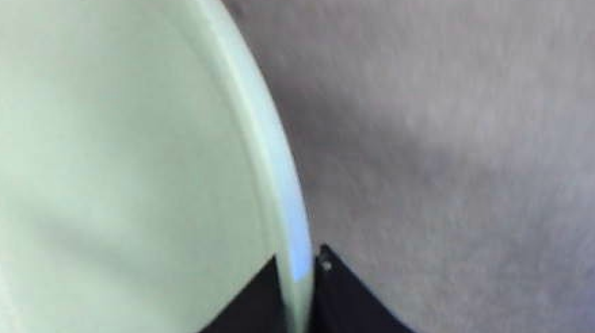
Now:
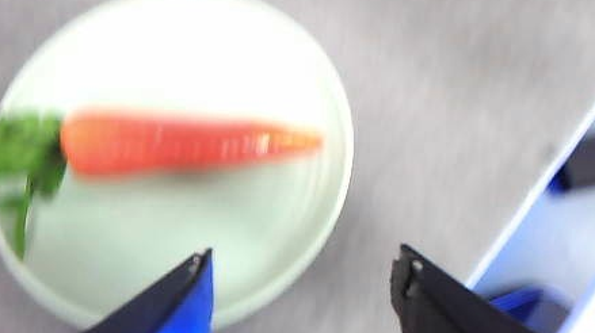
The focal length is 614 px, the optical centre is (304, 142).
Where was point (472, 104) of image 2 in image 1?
out of view
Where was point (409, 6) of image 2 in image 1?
out of view
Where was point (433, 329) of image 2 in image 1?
on the gripper
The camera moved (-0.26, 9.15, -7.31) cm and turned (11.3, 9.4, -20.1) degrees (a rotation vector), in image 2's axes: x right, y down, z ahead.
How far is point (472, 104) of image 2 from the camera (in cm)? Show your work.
In image 1: out of view, so can't triangulate
Depth ≈ 36.7 cm
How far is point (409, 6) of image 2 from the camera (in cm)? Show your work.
In image 1: out of view, so can't triangulate
Depth ≈ 39.3 cm
